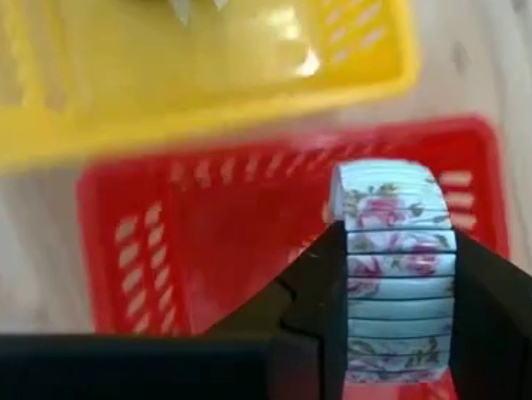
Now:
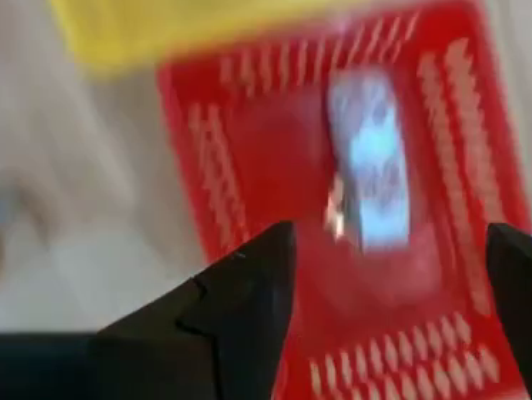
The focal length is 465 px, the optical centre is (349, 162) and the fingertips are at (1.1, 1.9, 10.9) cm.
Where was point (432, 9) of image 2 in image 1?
[440, 133]
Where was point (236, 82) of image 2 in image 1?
[188, 181]
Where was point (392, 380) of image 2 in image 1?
out of view
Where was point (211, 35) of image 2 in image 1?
[171, 136]
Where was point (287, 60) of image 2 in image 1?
[256, 166]
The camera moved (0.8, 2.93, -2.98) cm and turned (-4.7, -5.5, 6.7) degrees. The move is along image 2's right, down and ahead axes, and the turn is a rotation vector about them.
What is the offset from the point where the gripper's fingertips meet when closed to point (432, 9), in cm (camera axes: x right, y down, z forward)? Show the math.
Same point in image 1: (440, 133)
Lens distortion: small
Without the rotation = (440, 133) rotated by (4.7, 5.5, -6.7) degrees = (482, 80)
Disparity in y = 80 - 9 = 71 px
Pixels from centre = 80 - 162 = -82 px
Depth = (focal length * move down - pixels from centre * move ahead) / disparity = (465 * 2.93 - (-82) * (-2.98)) / 71 = (1362.45 - 244.36) / 71 = 1118.09 / 71 = 15.7 cm
Right of the camera = (x - centre x) * depth / focal length = (432 - 349) * 15.7 / 465 = 2.8 cm
Down from the camera = (y - centre y) * depth / focal length = (9 - 162) * 15.7 / 465 = -5.2 cm
From the fingertips = (right, down, depth) - fingertips = (2.8, -5.2, 15.7) - (1.1, 1.9, 10.9) = (1.7, -7.1, 4.8) cm
Between the fingers? no
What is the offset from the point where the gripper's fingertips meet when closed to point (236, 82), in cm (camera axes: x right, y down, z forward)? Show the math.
Same point in image 1: (188, 181)
Lens distortion: small
Without the rotation = (188, 181) rotated by (4.7, 5.5, -6.7) degrees = (238, 158)
Disparity in y = 158 - 82 = 76 px
Pixels from centre = 158 - 162 = -4 px
Depth = (focal length * move down - pixels from centre * move ahead) / disparity = (465 * 2.93 - (-4) * (-2.98)) / 76 = (1362.45 - 11.92) / 76 = 1350.53 / 76 = 17.8 cm
Right of the camera = (x - centre x) * depth / focal length = (236 - 349) * 17.8 / 465 = -4.3 cm
Down from the camera = (y - centre y) * depth / focal length = (82 - 162) * 17.8 / 465 = -3.1 cm
From the fingertips = (right, down, depth) - fingertips = (-4.3, -3.1, 17.8) - (1.1, 1.9, 10.9) = (-5.4, -5.0, 6.9) cm
Between the fingers? no
